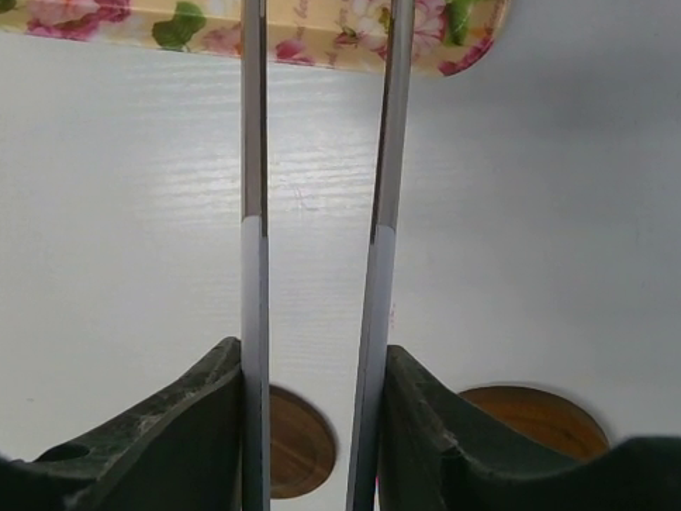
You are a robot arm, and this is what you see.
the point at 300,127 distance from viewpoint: 22.8 cm
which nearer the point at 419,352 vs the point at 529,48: the point at 529,48
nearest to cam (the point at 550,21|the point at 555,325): the point at 550,21
